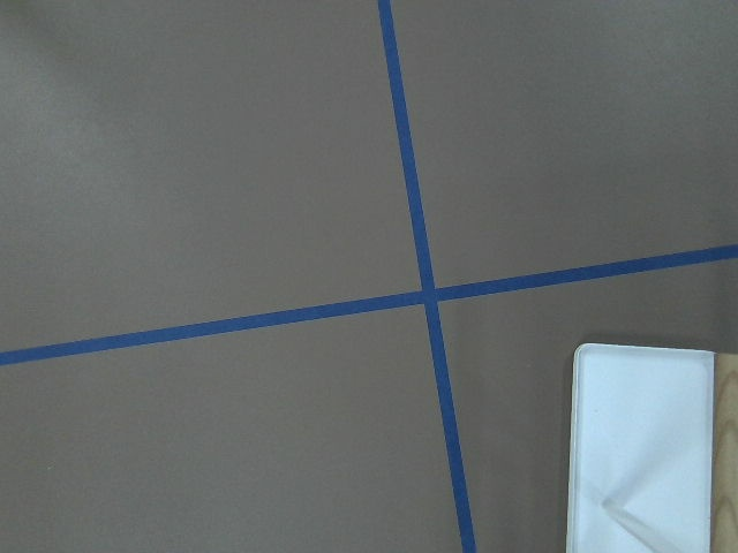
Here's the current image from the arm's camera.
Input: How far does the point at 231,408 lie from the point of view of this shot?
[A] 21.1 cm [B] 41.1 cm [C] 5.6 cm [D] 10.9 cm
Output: B
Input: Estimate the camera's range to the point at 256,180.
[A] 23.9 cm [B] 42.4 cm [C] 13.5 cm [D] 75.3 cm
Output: B
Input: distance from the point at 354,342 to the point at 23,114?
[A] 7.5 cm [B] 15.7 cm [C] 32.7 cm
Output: C
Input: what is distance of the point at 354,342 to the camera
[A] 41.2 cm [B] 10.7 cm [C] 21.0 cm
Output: A
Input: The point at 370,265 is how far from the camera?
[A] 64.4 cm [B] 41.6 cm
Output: B
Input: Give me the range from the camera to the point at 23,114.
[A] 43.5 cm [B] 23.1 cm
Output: A
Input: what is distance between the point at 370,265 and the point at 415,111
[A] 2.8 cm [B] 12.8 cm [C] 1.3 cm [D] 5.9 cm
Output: B
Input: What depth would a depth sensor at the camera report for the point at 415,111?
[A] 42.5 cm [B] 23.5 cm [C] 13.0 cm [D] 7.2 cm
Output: A
